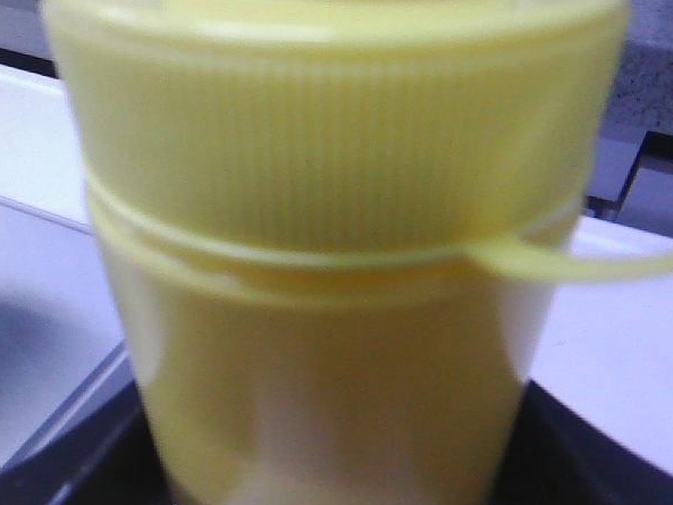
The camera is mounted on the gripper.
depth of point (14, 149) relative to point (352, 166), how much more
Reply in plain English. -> The front-to-back separation from point (352, 166) back to point (14, 149) is 302 millimeters.
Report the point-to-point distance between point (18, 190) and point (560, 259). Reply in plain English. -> Point (560, 259) lies at a distance from point (18, 190) of about 307 millimeters.
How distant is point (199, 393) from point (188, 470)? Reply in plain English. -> As the crow flies, point (188, 470) to point (199, 393) is 14 millimeters.
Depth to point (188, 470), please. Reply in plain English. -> Along the camera's viewing axis, point (188, 470) is 61 millimeters out.
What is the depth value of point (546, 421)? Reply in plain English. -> Point (546, 421) has a depth from the camera of 80 millimeters.
